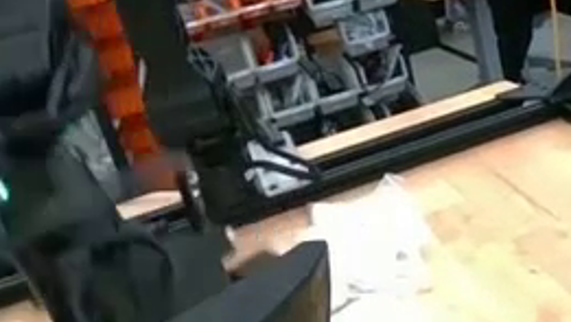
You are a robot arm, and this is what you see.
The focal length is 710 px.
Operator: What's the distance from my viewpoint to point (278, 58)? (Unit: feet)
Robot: ~7.9 ft
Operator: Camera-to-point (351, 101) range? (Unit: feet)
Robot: ~8.0 ft
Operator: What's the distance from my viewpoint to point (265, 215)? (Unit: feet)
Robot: ~2.4 ft
